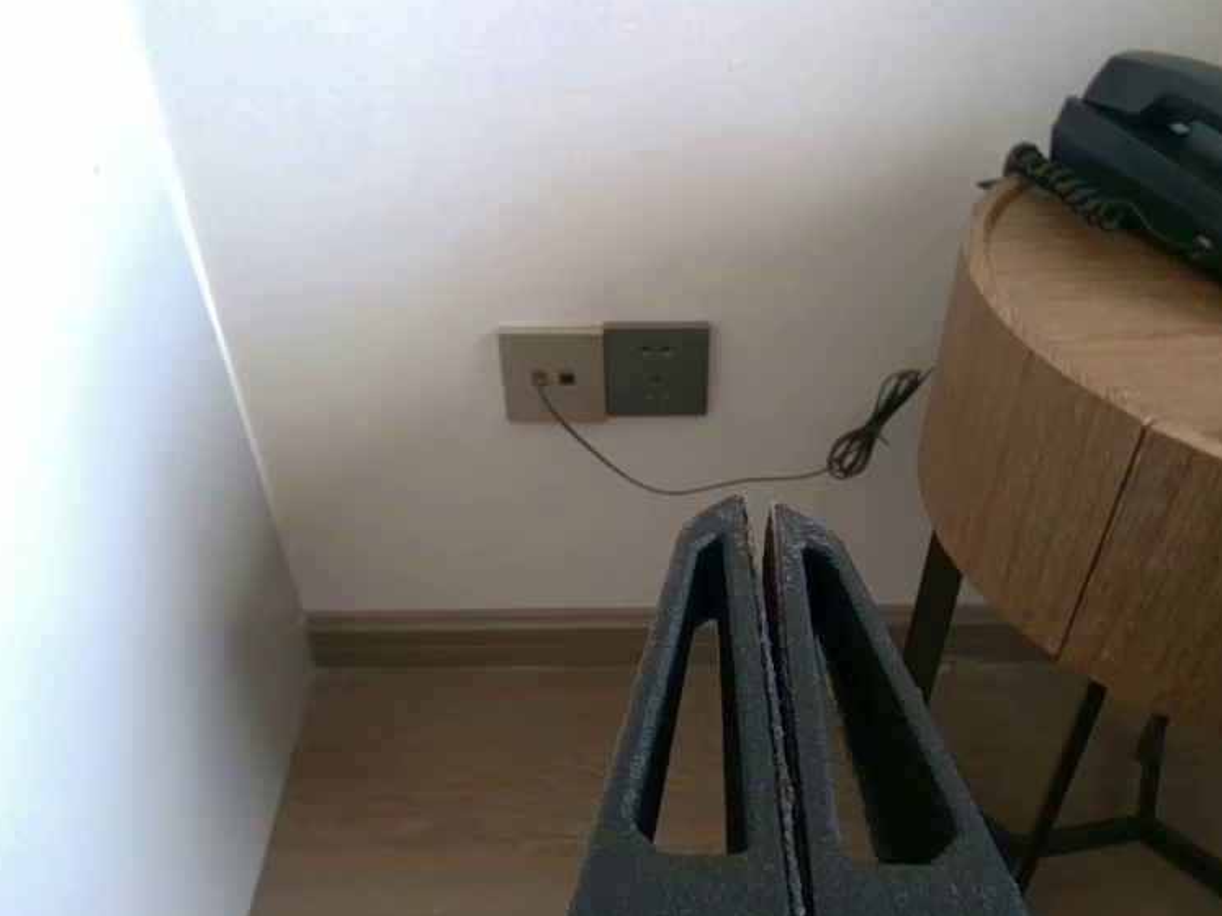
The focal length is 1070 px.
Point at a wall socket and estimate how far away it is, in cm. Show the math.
Pixel: (548, 354)
Opposite edges: (501, 375), (604, 373)
Span in pixels = sqrt((604 - 501)^2 + (375 - 373)^2) = 103 px
Real span ≈ 8.9 cm
Depth = focal length * real span / span in pixels = 1070 * 8.9 / 103 = 92.5 cm
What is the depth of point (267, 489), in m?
1.014
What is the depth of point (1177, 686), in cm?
53.8
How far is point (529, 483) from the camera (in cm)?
101.5
